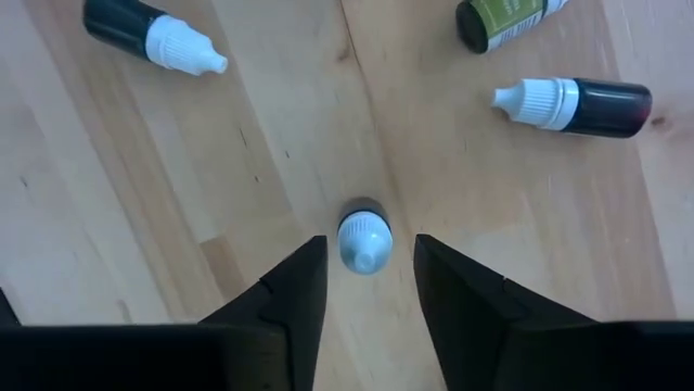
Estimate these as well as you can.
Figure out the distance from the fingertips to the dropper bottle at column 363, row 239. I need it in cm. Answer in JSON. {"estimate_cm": 0.9}
